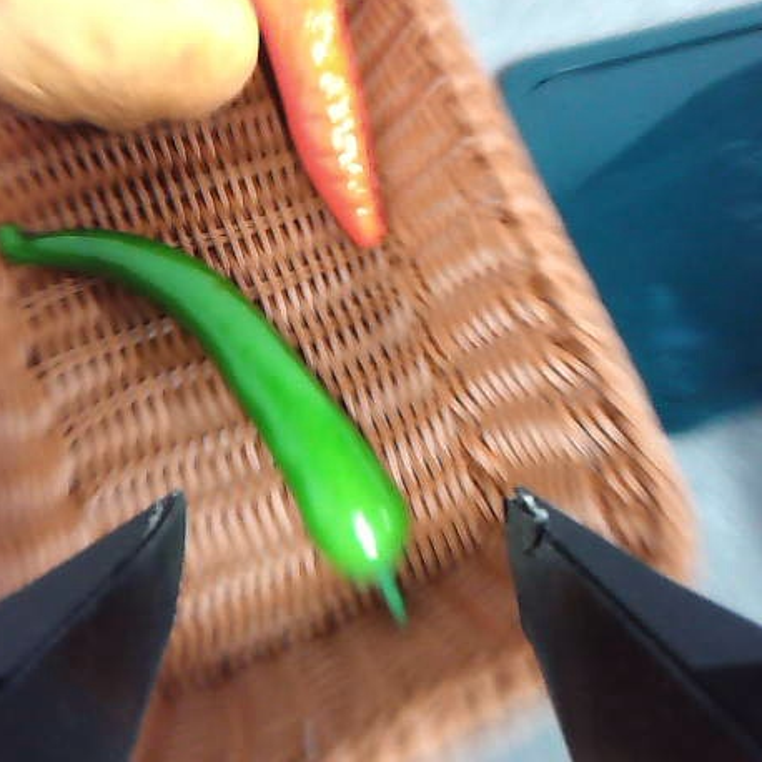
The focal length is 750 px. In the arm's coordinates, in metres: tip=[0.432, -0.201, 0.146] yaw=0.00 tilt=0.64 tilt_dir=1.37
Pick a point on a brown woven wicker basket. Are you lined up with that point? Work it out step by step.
Brown woven wicker basket: pixel (42, 403)
Where the gripper would land if lowered vertically: (295, 542)
Gap right in the image: about -0.081 m
Gap up in the image: about 0.043 m
Image right, in the arm's axes = (cos(yaw), sin(yaw)) = (cos(0.00), sin(0.00)) = (1.000, 0.000)
Image up, in the arm's axes = (-sin(yaw), cos(yaw)) = (0.000, 1.000)
Move = gap right * image right + gap up * image up = -0.081 * (1.000, 0.000) + 0.043 * (0.000, 1.000) = (-0.081, 0.043) m
Goal = tip + move = (0.432, -0.201) + (-0.081, 0.043) = (0.351, -0.158) m
Length of the move = sqrt((-0.081)^2 + 0.043^2) = 0.092 m
Lined up (within 0.02 m)? 0.092 >= 0.02, so no
